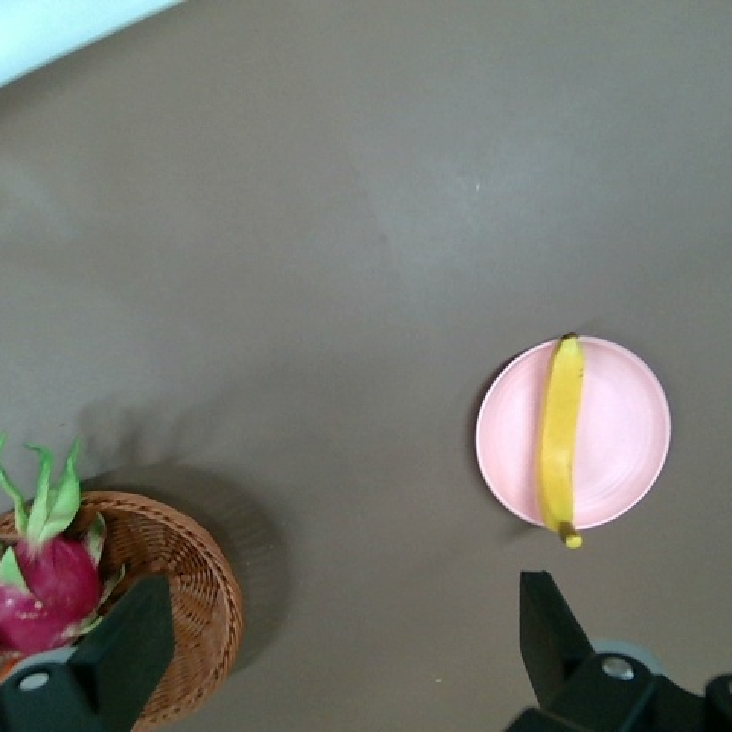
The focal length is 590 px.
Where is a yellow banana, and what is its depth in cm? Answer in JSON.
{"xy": [561, 389], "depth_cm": 57.4}
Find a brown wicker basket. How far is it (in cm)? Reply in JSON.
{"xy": [156, 540], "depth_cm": 58.6}
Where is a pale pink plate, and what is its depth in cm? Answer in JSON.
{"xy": [622, 418], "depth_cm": 60.2}
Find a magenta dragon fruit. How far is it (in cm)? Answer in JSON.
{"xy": [43, 593], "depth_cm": 49.3}
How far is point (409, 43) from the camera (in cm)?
55.6
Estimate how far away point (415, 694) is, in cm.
64.3
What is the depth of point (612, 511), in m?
0.600
